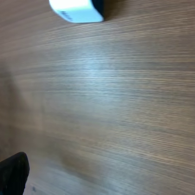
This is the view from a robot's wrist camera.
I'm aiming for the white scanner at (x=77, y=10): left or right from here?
left
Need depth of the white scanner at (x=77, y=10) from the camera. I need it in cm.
about 29.9 cm
